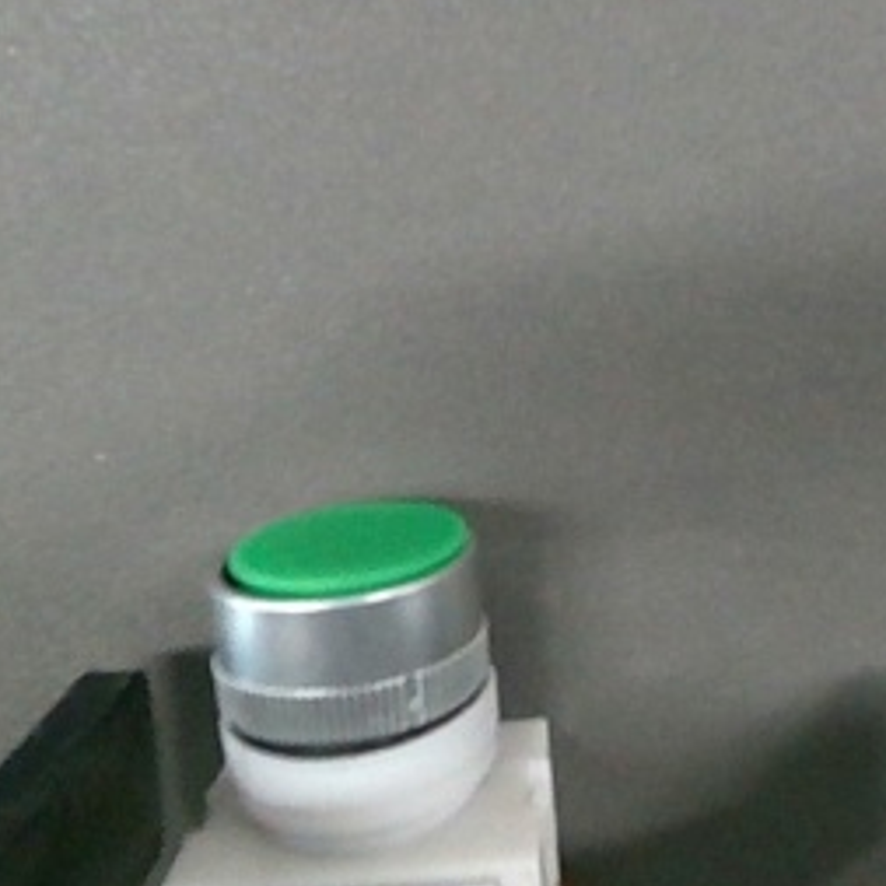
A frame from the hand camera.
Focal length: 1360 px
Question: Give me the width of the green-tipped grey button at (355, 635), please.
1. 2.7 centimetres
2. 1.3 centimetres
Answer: 1. 2.7 centimetres

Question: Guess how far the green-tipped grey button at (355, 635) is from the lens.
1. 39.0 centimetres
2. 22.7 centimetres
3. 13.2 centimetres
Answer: 3. 13.2 centimetres

